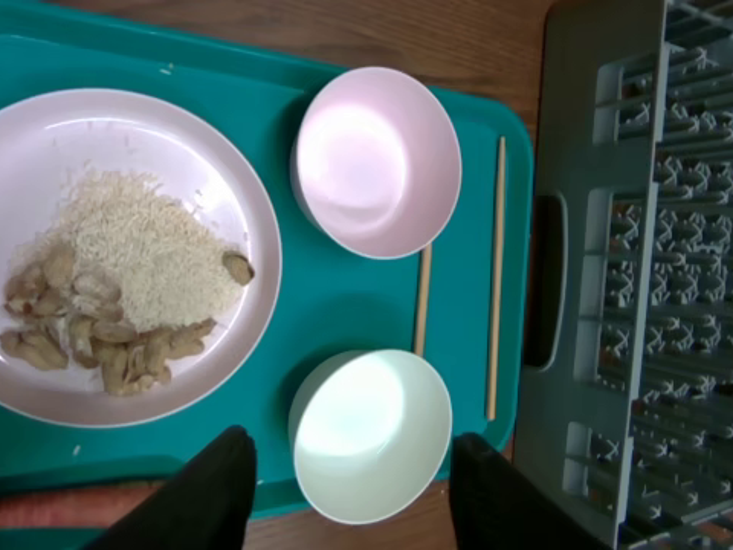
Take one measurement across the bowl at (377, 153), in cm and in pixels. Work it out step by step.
True size: about 11.9 cm
Edges: (376, 67), (376, 257)
Size in the image = 257 - 67 = 190 px
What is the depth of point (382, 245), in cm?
33.7
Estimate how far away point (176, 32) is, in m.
0.282
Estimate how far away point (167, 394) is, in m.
0.298
